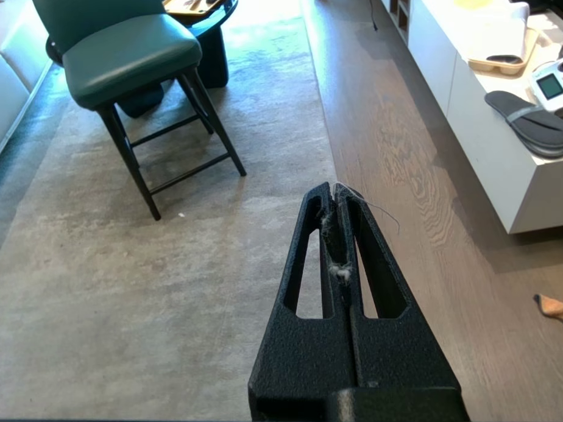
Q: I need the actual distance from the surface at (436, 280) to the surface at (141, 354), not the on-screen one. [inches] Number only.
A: 38.3
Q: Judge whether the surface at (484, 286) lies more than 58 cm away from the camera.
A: Yes.
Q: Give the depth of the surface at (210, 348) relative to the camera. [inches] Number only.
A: 49.1
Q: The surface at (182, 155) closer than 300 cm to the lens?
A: Yes.
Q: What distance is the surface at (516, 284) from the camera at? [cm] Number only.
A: 117.7
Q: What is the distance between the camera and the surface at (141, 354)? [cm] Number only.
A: 128.4
